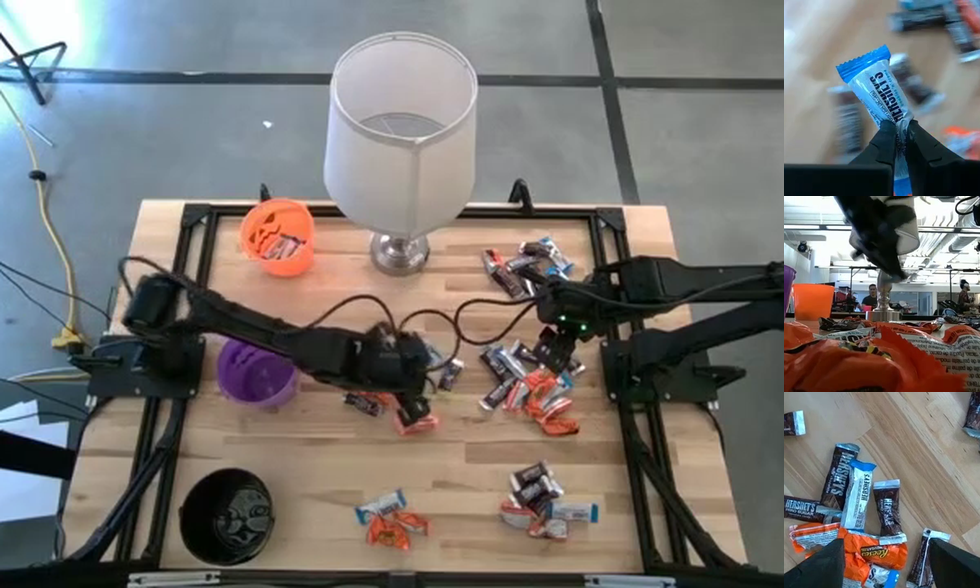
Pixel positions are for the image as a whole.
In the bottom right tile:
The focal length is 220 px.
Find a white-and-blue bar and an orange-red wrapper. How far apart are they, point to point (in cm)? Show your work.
White-and-blue bar: pixel (857, 497), depth ≈ 25.1 cm
Orange-red wrapper: pixel (875, 552), depth ≈ 25.5 cm
Gap across the image ≈ 6.7 cm
Depth gap = 25.5 − 25.1 = 0.4 cm
Total distance = √(gap across the image² + depth gap²) = √(6.7² + 0.4²) = 6.7 cm
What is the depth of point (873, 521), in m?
0.268
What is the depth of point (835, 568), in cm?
8.4
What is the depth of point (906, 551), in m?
0.262
